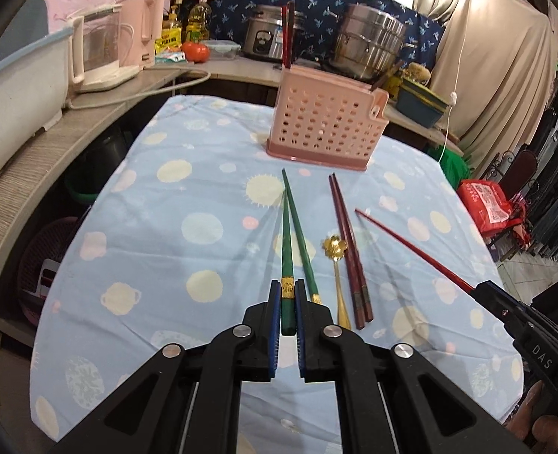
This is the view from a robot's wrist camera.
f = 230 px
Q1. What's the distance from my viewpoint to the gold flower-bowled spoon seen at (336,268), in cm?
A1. The gold flower-bowled spoon seen at (336,268) sits about 25 centimetres away.

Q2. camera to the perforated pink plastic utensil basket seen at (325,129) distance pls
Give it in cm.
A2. 33 centimetres or so.

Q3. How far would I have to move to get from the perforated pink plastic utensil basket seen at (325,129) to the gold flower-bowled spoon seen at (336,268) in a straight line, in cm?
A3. Roughly 21 centimetres in a straight line.

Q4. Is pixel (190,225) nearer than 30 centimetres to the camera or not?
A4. yes

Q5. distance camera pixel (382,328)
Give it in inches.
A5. That's 8 inches.

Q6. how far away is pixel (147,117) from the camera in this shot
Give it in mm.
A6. Around 540 millimetres.

